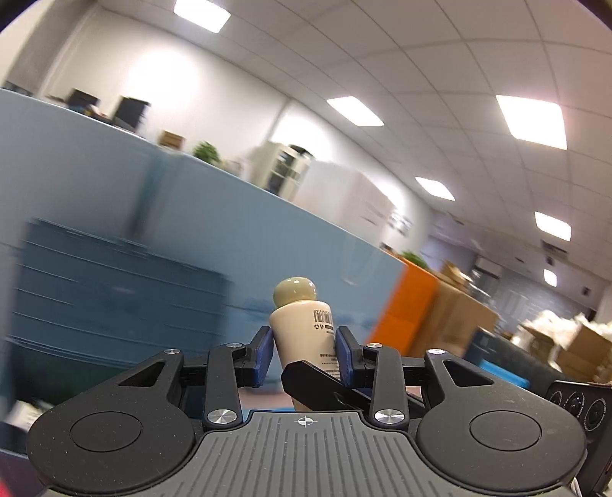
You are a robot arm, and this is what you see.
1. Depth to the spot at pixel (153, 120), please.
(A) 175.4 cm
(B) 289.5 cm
B
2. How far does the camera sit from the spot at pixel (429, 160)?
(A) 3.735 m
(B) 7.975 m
A
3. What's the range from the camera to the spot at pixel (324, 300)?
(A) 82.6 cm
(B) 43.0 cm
B
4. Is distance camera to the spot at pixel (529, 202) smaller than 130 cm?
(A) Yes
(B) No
B
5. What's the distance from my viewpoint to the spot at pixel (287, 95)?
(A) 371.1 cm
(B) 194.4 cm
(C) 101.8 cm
A
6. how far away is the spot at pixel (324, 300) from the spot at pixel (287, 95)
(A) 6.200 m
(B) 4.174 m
B
